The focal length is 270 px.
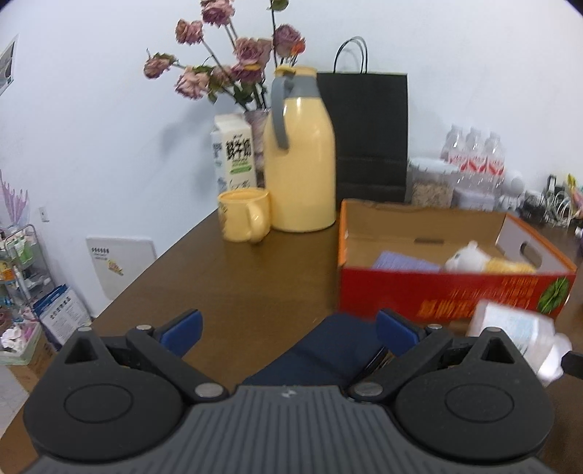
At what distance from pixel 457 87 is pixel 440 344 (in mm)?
754

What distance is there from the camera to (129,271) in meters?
0.99

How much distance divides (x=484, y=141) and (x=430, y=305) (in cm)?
61.5

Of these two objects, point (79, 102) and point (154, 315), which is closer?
point (154, 315)

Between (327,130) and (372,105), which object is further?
(372,105)

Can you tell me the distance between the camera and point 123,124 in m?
0.74

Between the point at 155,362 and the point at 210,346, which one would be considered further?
the point at 210,346

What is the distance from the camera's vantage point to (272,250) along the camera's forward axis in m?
0.45

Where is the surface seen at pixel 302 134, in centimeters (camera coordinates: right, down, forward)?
(2.1, -18.8, 44.3)

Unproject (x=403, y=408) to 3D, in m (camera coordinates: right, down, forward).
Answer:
(0.026, 0.038, 0.050)

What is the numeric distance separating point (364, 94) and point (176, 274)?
1.695 feet

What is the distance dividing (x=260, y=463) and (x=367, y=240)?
45.1cm

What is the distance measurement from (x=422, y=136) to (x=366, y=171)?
21.7cm

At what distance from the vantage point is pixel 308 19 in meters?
0.53

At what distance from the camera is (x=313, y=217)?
50.4cm

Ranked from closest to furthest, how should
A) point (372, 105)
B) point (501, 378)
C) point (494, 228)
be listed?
point (501, 378)
point (494, 228)
point (372, 105)

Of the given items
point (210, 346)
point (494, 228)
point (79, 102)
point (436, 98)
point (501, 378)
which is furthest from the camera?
point (79, 102)

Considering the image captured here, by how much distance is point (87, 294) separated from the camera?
3.800ft

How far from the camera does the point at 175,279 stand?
0.38m

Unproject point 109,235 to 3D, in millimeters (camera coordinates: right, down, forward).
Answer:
(-745, -34, 947)

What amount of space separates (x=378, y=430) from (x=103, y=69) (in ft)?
3.75

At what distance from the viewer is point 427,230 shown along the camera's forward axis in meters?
0.44

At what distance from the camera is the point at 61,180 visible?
0.89m
